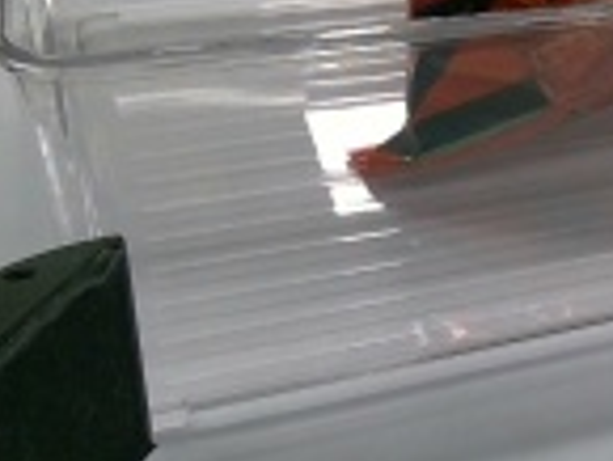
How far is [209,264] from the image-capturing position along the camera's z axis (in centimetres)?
22.6

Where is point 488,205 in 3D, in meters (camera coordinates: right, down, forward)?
(0.047, -0.007, 0.234)

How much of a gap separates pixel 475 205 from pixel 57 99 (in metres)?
0.122

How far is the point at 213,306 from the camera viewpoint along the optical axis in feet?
0.712

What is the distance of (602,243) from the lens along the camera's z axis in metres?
0.222

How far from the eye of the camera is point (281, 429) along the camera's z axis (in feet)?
0.626

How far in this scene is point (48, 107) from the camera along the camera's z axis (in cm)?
14.2

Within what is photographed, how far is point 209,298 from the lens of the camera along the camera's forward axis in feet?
0.717

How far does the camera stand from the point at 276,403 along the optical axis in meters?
0.195

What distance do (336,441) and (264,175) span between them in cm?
8.3

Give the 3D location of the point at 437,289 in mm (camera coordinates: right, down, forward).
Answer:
(31, 14, 215)

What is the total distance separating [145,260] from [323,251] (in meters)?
0.041

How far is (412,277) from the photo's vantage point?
0.717 ft

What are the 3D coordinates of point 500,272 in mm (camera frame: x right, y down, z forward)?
(47, 10, 217)

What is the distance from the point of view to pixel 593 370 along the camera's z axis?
194 mm

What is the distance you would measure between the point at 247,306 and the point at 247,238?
0.069 feet
